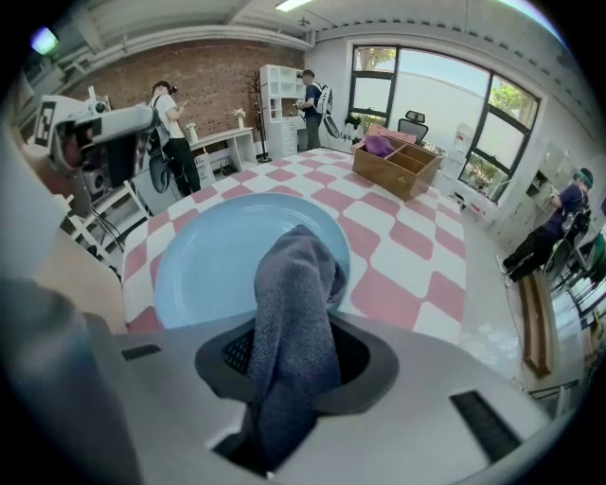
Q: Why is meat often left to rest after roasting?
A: Resting lets the juices settle back through the meat, so less runs out when it is carved.
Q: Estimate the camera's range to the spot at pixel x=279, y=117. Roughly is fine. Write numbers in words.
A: Two thousand four hundred fifty-three millimetres.
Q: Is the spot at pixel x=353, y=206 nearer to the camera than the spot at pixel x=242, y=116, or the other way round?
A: The spot at pixel x=353, y=206.
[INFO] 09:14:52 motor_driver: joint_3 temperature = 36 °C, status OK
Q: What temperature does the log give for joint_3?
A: The log gives a temperature of 36 °C for joint_3.
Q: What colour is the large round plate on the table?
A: Light blue
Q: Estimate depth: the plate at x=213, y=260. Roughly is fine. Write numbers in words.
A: One hundred eighty-five millimetres.
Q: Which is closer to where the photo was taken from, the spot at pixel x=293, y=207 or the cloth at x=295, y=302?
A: The cloth at x=295, y=302.
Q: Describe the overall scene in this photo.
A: A gripper holds a dark cloth over a round plate on a table with a checked covering, and a divided box sits further back. Three people are around the bright room, which has a brick wall on one side and large windows on the other.
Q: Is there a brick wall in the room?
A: Yes, there is a brick wall at the back of the room.
